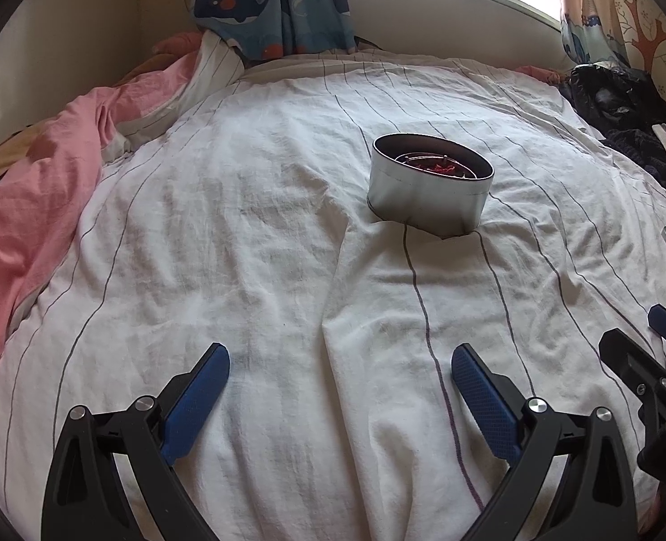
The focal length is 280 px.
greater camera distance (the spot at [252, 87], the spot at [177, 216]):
the spot at [252, 87]
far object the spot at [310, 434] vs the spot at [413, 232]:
the spot at [413, 232]
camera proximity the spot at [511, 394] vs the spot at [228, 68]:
the spot at [511, 394]
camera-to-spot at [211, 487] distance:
70 mm
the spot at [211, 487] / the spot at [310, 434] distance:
45 mm
